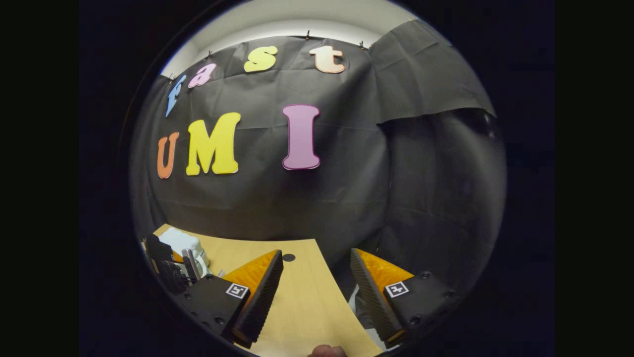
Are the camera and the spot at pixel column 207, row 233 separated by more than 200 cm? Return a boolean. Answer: false
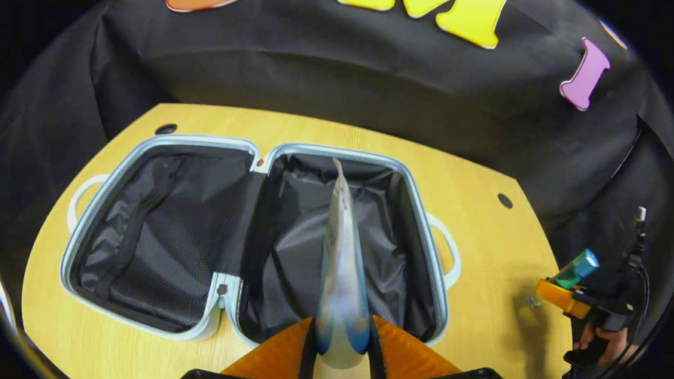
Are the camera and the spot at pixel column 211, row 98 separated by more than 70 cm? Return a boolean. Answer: false
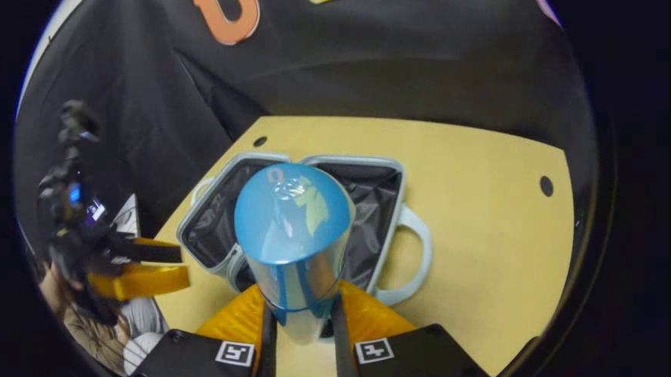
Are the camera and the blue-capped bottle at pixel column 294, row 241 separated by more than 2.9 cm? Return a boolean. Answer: true
